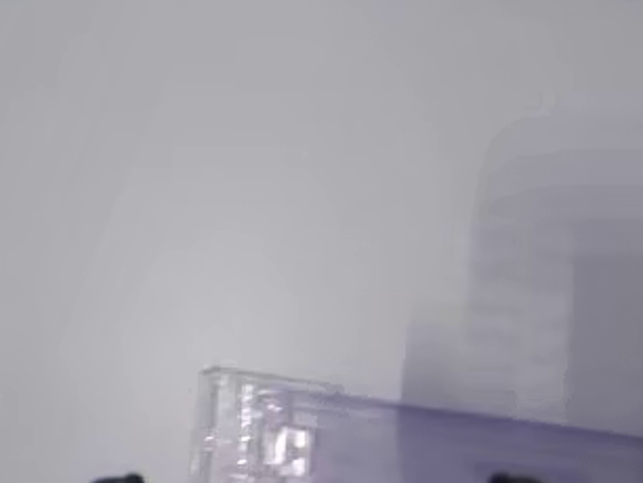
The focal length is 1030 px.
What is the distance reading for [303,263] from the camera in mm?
276

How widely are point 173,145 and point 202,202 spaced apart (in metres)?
0.018

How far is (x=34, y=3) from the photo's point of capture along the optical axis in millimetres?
288

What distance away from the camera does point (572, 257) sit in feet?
0.884

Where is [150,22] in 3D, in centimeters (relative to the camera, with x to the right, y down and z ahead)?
(-4.7, -6.0, 28.5)

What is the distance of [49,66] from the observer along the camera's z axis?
0.287 m

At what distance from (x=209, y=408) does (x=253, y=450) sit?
0.65 inches

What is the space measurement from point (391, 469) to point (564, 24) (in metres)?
0.125

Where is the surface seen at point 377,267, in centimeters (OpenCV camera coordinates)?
(1.5, 0.7, 27.4)

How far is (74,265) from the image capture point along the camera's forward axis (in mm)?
283

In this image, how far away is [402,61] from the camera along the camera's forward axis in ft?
0.909

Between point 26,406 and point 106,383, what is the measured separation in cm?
2.3

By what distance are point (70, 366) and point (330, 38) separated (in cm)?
11.4

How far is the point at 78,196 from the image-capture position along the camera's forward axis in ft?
0.931

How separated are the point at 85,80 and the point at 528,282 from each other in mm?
132

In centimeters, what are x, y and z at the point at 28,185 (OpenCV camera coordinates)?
(-8.1, -1.5, 28.5)

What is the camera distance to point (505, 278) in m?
0.271

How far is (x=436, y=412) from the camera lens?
27.0cm
